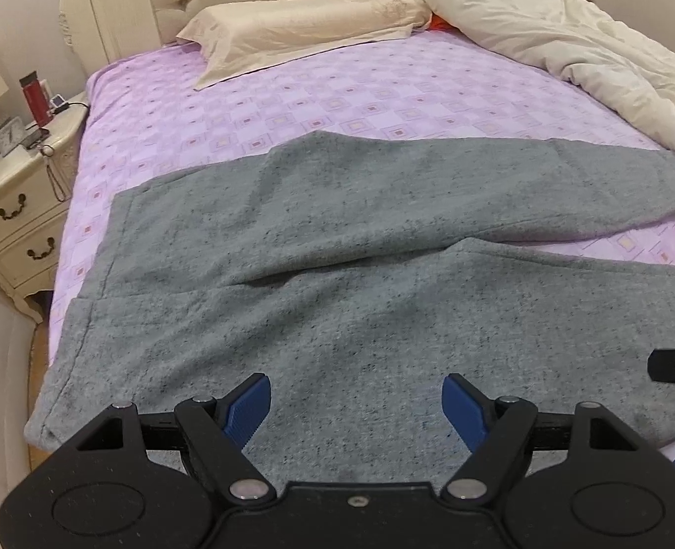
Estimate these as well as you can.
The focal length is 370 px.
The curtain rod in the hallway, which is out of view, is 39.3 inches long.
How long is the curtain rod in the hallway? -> 39.3 inches
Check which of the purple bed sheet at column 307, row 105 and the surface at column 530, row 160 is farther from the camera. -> purple bed sheet at column 307, row 105
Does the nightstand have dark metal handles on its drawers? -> Yes, the nightstand's drawers have dark metal handles.
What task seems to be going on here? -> Folding clothing on a bed
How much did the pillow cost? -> Can't tell from the photo
